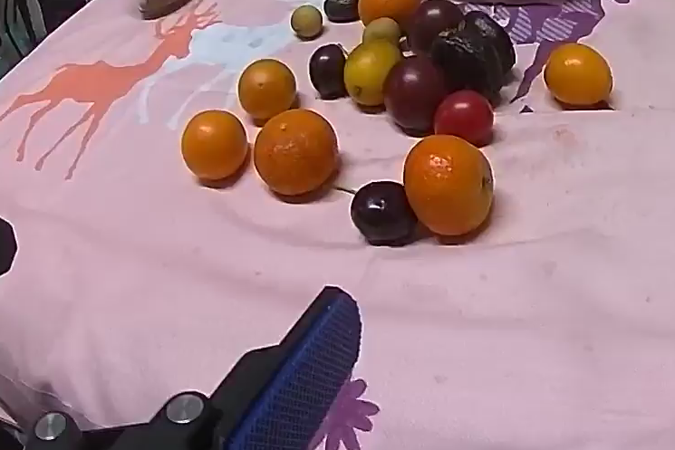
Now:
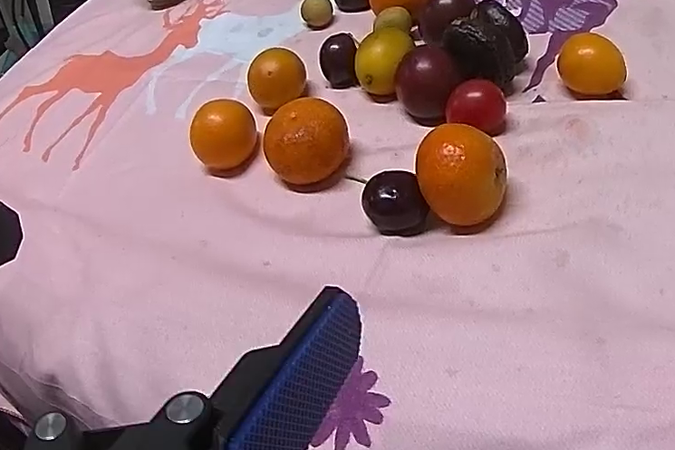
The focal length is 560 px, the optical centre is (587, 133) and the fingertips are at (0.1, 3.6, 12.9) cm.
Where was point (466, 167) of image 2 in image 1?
[453, 178]
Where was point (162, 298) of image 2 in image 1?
[154, 306]
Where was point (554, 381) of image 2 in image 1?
[543, 387]
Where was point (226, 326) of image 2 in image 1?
[217, 334]
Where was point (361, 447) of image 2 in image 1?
out of view
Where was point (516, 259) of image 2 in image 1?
[504, 268]
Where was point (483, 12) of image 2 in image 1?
[471, 23]
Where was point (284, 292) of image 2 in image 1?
[275, 299]
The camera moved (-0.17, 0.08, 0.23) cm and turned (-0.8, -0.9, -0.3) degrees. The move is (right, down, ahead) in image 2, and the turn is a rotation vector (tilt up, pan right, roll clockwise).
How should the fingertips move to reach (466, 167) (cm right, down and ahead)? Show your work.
Match in image 1: (453, 178)
Lens distortion: small
Corrected for the turn = (453, 178) rotated by (0.8, 0.9, 0.3) degrees = (462, 169)
Disparity in x = 462 - 466 = -4 px, too small to triangulate
Depth by eye: about 22.0 cm
Right of the camera = (x - centre x) * depth / focal length = (466 - 587) * 22.0 / 560 = -4.8 cm
Down from the camera = (y - centre y) * depth / focal length = (167 - 133) * 22.0 / 560 = 1.3 cm
Offset = (right, down, depth) - fingertips = (-4.8, 1.3, 22.0) - (0.1, 3.6, 12.9) = (-4.9, -2.3, 9.1) cm
Between the fingers? no
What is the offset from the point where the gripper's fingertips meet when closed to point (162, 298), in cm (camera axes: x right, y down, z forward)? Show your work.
Match in image 1: (154, 306)
Lens distortion: too large to triangulate
Depth by eye: about 18.0 cm
Right of the camera: about -18.1 cm
Down from the camera: about 7.0 cm
Offset = (right, down, depth) - fingertips = (-18.1, 7.0, 18.0) - (0.1, 3.6, 12.9) = (-18.2, 3.4, 5.1) cm
Between the fingers? no
